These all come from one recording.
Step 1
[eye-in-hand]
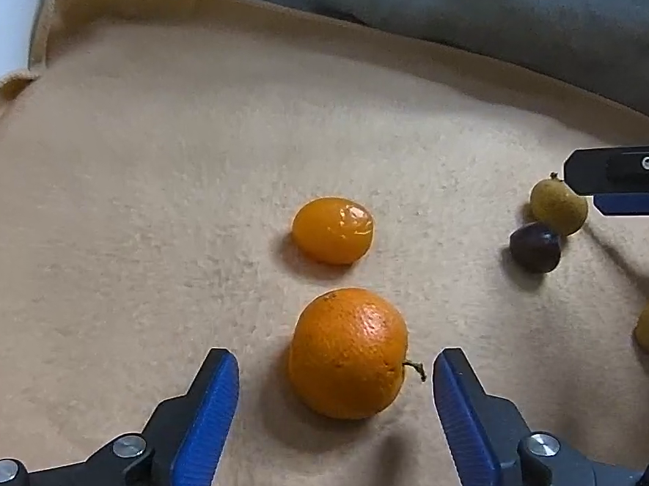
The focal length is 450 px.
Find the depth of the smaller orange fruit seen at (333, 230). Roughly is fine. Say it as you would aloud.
Fifteen centimetres.
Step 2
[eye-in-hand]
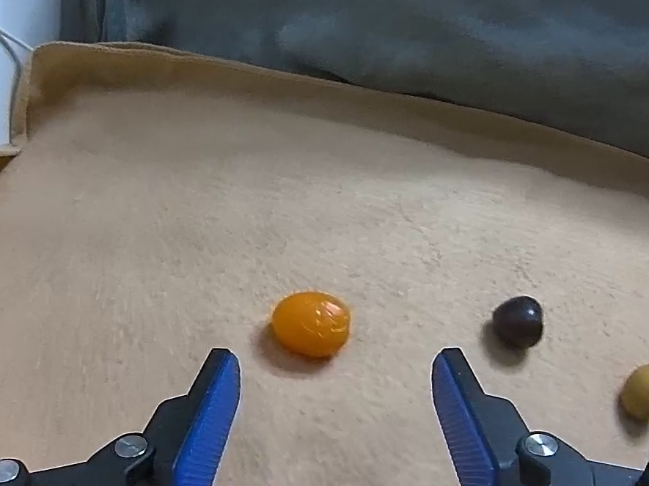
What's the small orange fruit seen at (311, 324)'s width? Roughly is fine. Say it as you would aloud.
Three centimetres.
